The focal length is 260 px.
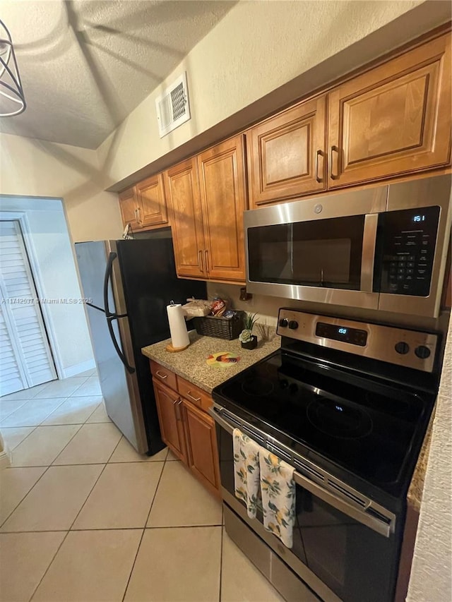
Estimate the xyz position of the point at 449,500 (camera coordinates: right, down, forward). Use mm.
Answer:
(402, 358, 461)

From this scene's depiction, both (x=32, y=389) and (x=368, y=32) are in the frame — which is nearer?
(x=368, y=32)

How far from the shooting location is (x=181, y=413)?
163cm

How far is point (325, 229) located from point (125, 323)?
1382 millimetres

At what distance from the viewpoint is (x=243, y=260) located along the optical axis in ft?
4.63

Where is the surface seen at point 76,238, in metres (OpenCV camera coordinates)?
(-1.37, -0.57, 2.36)

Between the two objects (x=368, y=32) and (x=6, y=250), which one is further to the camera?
(x=6, y=250)

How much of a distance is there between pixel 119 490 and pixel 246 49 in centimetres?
259

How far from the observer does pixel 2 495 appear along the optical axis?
1.83 meters

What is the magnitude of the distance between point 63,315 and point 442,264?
3.99 m

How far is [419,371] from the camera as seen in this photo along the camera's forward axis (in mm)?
1088

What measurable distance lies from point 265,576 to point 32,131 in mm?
3176

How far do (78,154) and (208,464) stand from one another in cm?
267

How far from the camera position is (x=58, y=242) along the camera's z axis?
338cm

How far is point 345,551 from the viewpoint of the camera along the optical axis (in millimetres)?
839

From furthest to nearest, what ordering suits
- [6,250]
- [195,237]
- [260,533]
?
[6,250], [195,237], [260,533]

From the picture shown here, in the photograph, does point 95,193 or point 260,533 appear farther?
point 95,193

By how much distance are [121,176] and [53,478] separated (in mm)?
2387

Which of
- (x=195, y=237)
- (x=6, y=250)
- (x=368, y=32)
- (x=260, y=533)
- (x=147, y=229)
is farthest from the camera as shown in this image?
(x=6, y=250)

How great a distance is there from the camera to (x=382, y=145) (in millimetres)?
852

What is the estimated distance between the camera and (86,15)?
1.03m

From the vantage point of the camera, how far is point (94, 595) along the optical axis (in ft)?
4.11

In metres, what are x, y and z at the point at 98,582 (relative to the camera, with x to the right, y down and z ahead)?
(-0.65, 1.43, 1.30)
